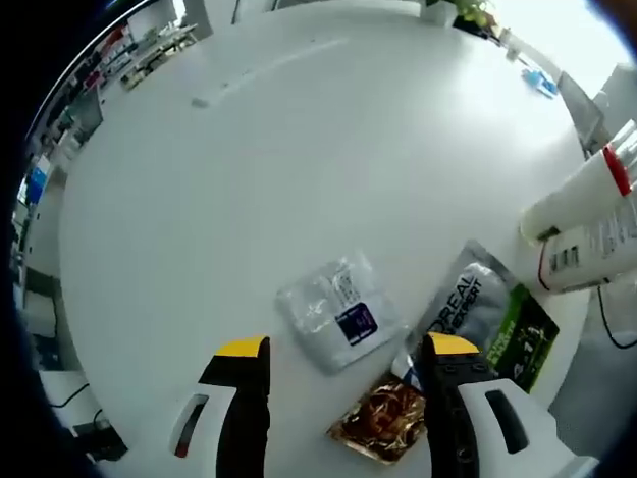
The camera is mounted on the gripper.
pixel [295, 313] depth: 13.5 cm
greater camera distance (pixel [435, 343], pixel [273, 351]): Pixel [273, 351]
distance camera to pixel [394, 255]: 14.2 cm
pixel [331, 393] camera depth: 11.5 cm
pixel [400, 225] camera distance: 14.9 cm
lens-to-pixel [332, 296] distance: 13.7 cm
